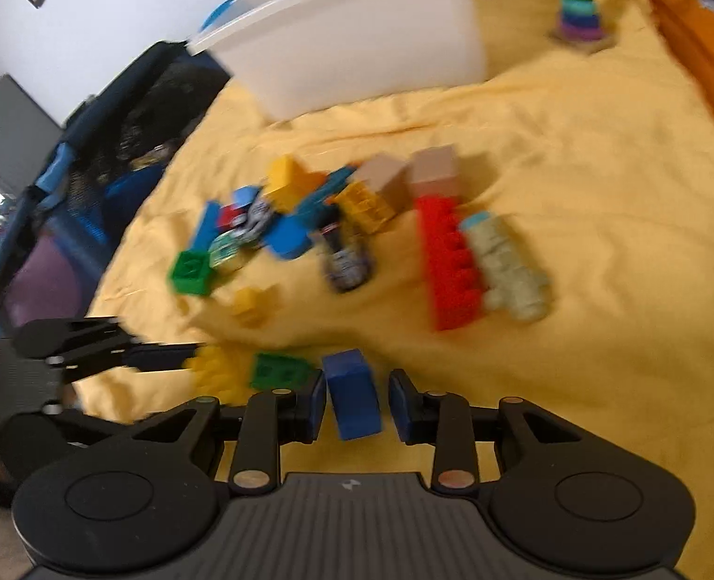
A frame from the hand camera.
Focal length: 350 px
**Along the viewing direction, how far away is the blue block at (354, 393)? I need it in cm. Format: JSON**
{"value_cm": 13.1}

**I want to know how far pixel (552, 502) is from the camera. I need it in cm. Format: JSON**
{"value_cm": 4.3}

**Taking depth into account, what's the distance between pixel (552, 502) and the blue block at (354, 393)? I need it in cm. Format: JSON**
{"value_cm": 9.5}

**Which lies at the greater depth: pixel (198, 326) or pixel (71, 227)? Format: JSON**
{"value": "pixel (71, 227)"}

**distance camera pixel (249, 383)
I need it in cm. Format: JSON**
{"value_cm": 19.0}

